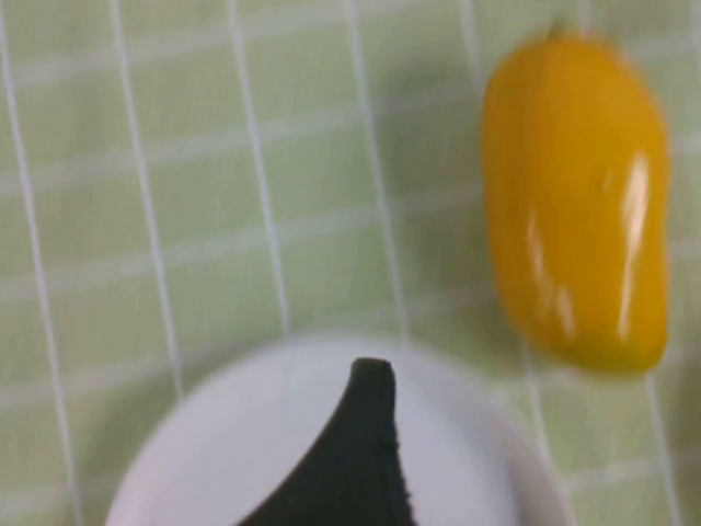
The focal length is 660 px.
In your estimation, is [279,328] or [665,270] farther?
[279,328]

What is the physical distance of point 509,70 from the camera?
235mm

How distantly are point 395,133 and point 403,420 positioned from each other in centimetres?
11.9

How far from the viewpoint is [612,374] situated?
237mm

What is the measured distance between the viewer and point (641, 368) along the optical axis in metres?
0.233

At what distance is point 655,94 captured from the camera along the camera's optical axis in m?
0.279

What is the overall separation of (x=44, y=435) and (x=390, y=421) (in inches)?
9.08

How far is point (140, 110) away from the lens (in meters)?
0.279

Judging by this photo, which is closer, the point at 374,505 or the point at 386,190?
the point at 374,505

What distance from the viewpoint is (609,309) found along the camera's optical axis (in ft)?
0.729

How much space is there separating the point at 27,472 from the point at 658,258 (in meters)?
0.257

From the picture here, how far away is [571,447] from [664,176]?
0.115 m

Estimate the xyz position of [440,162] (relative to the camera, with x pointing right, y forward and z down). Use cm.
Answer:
(4.0, 27.8, -4.6)

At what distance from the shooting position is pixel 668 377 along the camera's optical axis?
0.898ft

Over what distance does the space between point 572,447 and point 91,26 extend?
0.265 meters

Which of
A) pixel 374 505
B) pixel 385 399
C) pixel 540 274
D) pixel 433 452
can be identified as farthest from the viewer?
pixel 433 452

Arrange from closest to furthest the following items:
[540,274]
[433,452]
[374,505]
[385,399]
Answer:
1. [374,505]
2. [385,399]
3. [540,274]
4. [433,452]

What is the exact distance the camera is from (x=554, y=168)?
0.729 feet

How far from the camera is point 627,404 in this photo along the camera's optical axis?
27.4 centimetres

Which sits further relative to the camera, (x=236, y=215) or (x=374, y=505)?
(x=236, y=215)

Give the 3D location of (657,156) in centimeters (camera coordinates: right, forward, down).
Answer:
(10.5, 22.4, -3.9)

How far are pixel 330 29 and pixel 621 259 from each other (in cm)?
15.0

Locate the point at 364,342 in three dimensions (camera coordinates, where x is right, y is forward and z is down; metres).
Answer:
(0.007, 0.267, 0.029)
